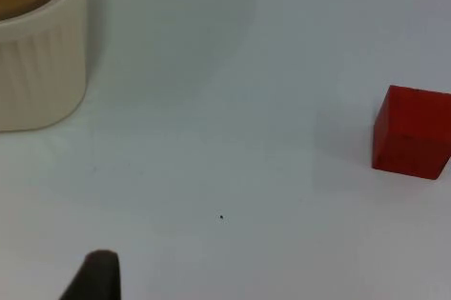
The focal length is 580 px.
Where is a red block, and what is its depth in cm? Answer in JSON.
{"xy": [412, 131], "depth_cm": 42.8}
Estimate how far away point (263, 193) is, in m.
0.455
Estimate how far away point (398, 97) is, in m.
0.450
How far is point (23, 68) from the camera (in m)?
0.441
